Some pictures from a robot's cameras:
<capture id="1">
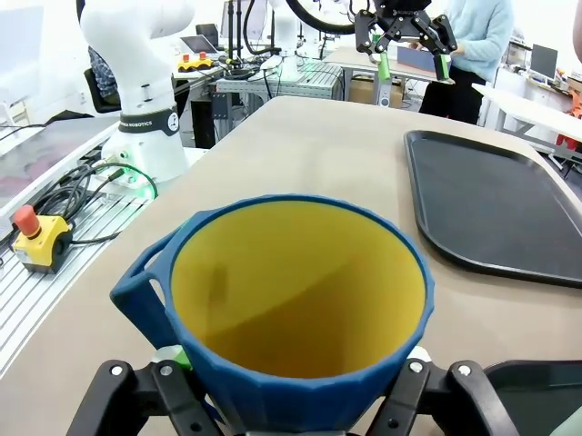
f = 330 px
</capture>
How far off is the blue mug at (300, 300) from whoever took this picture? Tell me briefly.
Roughly 5.4 inches.
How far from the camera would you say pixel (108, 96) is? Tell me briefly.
80.5 inches.
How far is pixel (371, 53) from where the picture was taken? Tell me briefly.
Looks like 15.3 inches.
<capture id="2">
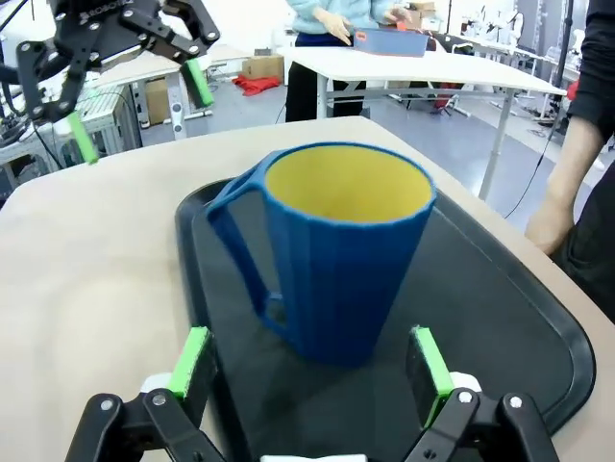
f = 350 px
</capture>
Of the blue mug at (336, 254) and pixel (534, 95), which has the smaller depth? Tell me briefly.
Should be the blue mug at (336, 254).
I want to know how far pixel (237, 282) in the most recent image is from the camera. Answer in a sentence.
It's roughly 10.3 inches from the lens.
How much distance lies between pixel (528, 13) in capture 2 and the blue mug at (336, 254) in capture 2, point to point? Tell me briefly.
Approximately 245.4 inches.
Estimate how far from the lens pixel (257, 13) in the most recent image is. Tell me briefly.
Estimated at 127.3 inches.
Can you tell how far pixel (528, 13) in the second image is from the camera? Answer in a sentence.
I'd estimate 151.9 inches.
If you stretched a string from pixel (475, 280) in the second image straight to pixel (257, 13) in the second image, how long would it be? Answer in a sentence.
I'd say 155.6 inches.
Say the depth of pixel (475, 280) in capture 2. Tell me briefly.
Maybe 10.5 inches.
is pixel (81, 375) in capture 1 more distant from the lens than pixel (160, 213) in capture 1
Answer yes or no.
No.
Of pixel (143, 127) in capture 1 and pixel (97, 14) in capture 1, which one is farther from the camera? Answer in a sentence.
Pixel (143, 127) in capture 1 is further away.
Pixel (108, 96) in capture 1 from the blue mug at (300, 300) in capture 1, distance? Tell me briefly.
Close to 100.2 inches.
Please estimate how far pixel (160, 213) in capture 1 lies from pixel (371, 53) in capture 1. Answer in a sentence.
My estimate is 13.1 inches.
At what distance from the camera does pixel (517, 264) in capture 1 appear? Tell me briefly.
Maybe 10.5 inches.
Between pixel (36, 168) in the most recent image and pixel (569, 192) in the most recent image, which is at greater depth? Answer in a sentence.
It would be pixel (36, 168) in the most recent image.
